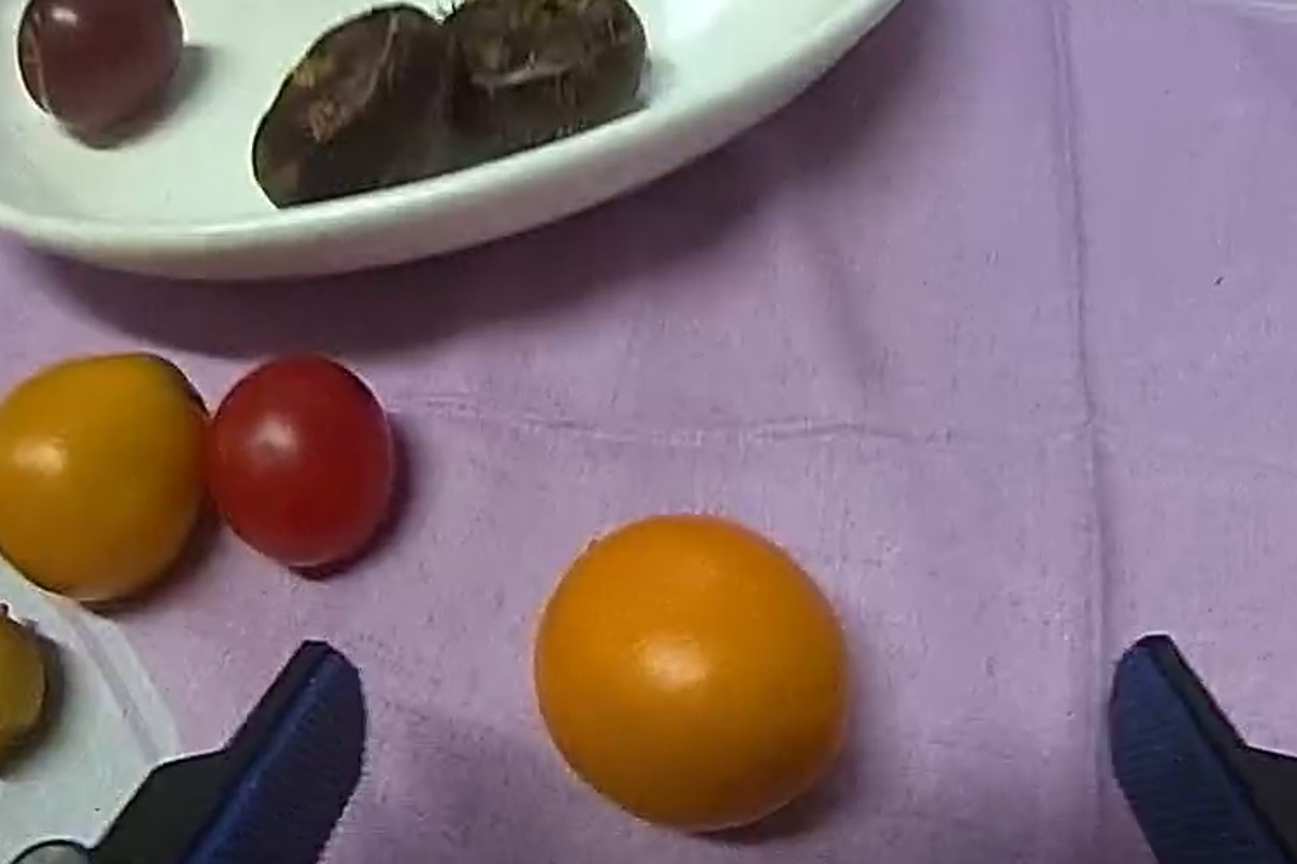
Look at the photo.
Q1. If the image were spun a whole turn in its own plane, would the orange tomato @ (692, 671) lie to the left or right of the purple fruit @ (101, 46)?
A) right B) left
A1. A

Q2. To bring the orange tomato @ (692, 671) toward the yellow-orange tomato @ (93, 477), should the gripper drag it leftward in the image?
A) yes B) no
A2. A

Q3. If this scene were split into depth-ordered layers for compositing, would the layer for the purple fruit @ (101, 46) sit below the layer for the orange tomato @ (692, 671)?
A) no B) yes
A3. B

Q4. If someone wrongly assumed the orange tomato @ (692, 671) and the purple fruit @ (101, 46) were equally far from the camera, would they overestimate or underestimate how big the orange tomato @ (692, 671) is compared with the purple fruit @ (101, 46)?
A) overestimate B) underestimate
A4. A

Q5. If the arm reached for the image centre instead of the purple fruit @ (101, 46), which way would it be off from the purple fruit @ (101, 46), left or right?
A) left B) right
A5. B

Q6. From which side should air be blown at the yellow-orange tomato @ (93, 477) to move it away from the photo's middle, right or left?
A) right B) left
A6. A

